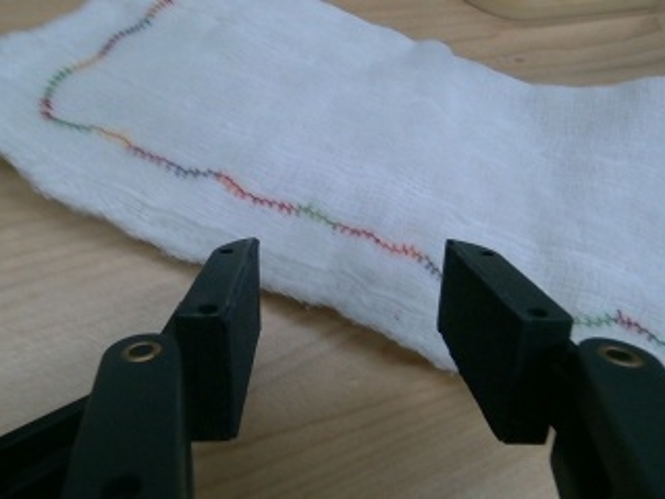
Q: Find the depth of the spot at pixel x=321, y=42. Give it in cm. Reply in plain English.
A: Looks like 18.8 cm.
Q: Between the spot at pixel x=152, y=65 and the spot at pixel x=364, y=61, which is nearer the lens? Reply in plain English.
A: Pretty sure it's the spot at pixel x=152, y=65.
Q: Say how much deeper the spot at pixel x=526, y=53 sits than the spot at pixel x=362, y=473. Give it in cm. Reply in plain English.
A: About 12.3 cm.
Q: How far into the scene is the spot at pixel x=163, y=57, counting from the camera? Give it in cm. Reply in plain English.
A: It's 16.6 cm away.
